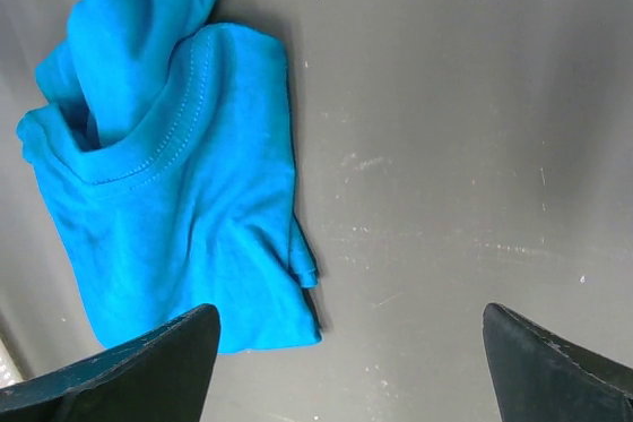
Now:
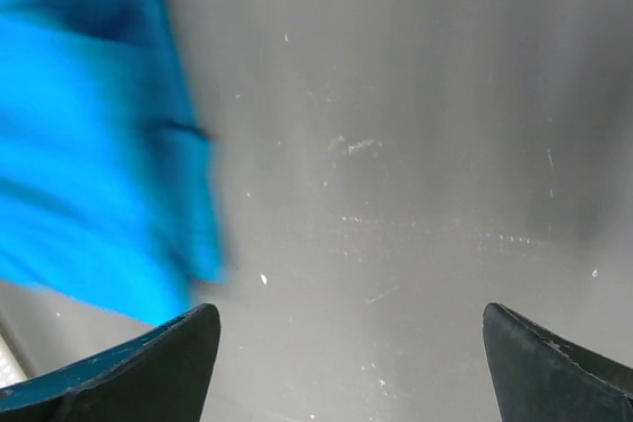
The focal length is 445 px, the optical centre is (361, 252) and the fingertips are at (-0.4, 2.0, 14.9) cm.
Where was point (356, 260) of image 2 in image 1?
[364, 268]
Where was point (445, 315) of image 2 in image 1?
[446, 318]
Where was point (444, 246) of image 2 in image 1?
[446, 254]
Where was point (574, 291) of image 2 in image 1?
[564, 296]
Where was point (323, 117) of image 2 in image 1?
[338, 136]
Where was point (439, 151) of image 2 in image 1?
[443, 167]
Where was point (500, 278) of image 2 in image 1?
[497, 285]
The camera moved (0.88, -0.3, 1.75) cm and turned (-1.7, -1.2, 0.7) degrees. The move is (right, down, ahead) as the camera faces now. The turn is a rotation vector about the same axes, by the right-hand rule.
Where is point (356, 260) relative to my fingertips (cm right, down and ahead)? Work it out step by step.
Same point in image 1: (364, 268)
Lens distortion: small
Corrected for the turn = (364, 268) rotated by (1.7, 1.2, -0.7) degrees = (373, 255)
Parallax in x = 373 − 356 = 17 px
Pixels from centre = 373 − 361 = 12 px
Depth = (focal length × move right − pixels from centre × move ahead) / parallax = (445 × 0.88 − 12 × 1.75) / 17 = (391.6 − 21) / 17 = 370.6 / 17 = 21.8 cm
Right of the camera = (x − centre x) × depth / focal length = (356 − 361) × 21.8 / 445 = -0.2 cm
Down from the camera = (y − centre y) × depth / focal length = (260 − 252) × 21.8 / 445 = 0.4 cm
Offset = (right, down, depth) − fingertips = (-0.2, 0.4, 21.8) − (-0.4, 2.0, 14.9) = (0.2, -1.6, 6.9) cm
Is that point where the fingertips would close? no
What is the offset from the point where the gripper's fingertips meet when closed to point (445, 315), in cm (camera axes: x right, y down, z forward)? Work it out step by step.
Same point in image 1: (446, 318)
Lens distortion: small
Corrected for the turn = (446, 318) rotated by (1.7, 1.2, -0.7) degrees = (456, 304)
Parallax in x = 456 − 445 = 11 px
Pixels from centre = 456 − 361 = 95 px
Depth = (focal length × move right − pixels from centre × move ahead) / parallax = (445 × 0.88 − 95 × 1.75) / 11 = (391.6 − 166.25) / 11 = 225.35 / 11 = 20.5 cm
Right of the camera = (x − centre x) × depth / focal length = (445 − 361) × 20.5 / 445 = 3.9 cm
Down from the camera = (y − centre y) × depth / focal length = (315 − 252) × 20.5 / 445 = 2.9 cm
Offset = (right, down, depth) − fingertips = (3.9, 2.9, 20.5) − (-0.4, 2.0, 14.9) = (4.3, 0.9, 5.6) cm
Is that point where the fingertips would close? no
